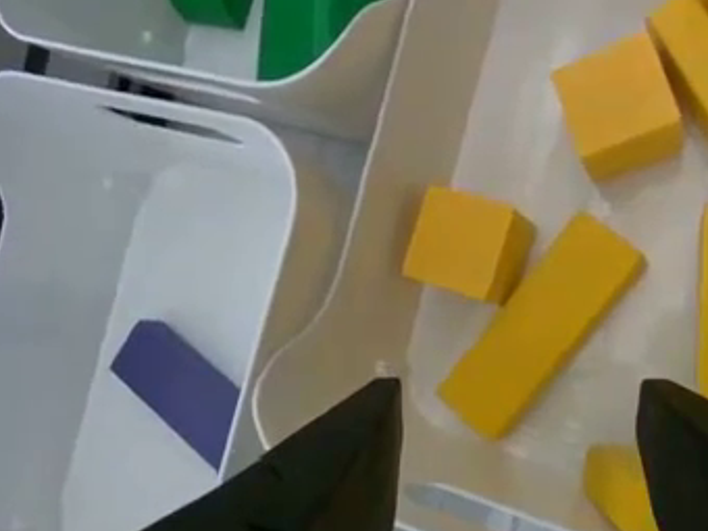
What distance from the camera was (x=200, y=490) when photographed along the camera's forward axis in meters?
0.276

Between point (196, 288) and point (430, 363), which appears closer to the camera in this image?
point (430, 363)

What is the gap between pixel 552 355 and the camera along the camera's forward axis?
0.204m

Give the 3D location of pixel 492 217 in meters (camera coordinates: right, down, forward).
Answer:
(0.042, -0.014, 0.202)

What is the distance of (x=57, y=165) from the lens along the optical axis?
0.267 meters

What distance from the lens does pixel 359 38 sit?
184 mm

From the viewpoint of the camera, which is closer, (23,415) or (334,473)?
(334,473)

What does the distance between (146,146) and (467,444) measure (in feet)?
0.542

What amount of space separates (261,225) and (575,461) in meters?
0.149

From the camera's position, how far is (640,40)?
187 mm

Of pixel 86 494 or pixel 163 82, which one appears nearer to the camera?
pixel 163 82

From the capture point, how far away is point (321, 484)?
2.83 inches

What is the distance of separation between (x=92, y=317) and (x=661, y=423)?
26.5 cm

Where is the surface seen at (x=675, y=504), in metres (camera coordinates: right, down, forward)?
(0.043, 0.032, 0.083)

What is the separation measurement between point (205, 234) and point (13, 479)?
0.127 meters

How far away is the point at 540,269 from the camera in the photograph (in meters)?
0.208

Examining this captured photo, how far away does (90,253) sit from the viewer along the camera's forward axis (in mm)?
295

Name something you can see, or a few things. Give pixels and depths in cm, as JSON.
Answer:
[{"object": "single purple block", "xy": [175, 386], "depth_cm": 26.8}]
